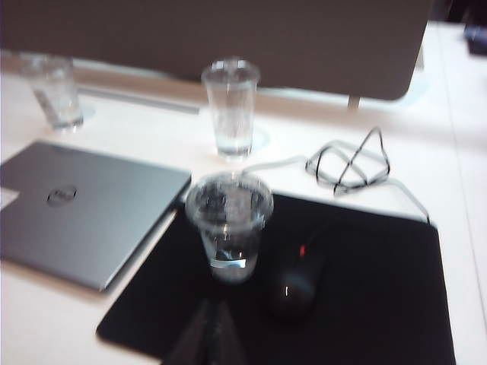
Please report the distance between the fingertips and the cup at (229, 205). No need to be exact. Answer: 28 cm, roughly.
